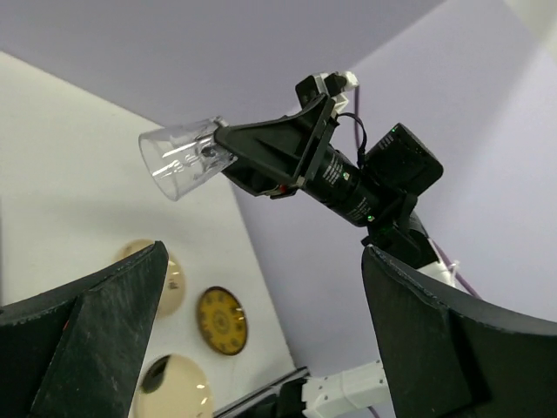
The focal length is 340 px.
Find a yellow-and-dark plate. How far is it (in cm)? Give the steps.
Position in the image: (221, 315)
Edges: (206, 290), (238, 353)
Apparent size = sqrt((238 - 206)**2 + (353 - 290)**2) = 71 px
True size ~ 15.0 cm
Depth = focal length * true size / apparent size = 340 * 15.0 / 71 = 71.8 cm
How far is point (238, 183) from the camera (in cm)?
36.7
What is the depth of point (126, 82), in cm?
76.7
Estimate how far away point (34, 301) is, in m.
0.085
